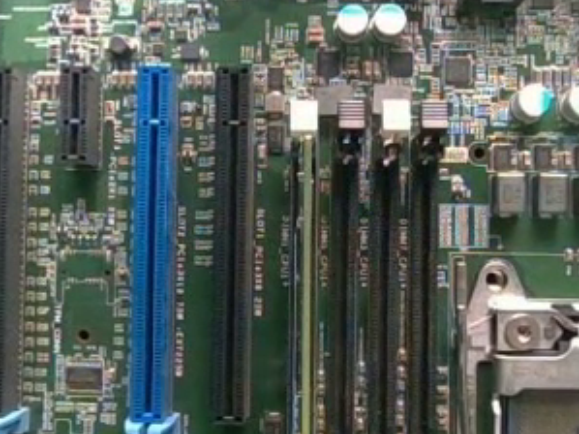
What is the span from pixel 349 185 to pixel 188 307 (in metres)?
0.053

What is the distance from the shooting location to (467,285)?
0.650 feet

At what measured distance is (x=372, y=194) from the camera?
0.648 ft

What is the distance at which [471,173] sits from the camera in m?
0.199

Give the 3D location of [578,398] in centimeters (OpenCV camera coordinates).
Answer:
(7.2, 4.5, 19.3)

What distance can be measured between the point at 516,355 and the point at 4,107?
0.146m

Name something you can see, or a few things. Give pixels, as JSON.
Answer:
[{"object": "ram", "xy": [303, 293]}]

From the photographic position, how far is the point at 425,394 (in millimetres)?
197

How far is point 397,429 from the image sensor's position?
19.6 cm

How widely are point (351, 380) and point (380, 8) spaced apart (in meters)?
0.095

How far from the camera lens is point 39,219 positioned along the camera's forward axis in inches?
7.98

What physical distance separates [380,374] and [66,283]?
0.086 metres

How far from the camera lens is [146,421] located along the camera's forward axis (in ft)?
0.627

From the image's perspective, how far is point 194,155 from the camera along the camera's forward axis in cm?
20.2

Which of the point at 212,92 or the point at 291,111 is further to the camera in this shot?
the point at 212,92

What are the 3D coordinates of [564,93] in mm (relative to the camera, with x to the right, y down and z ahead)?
(71, -32, 198)
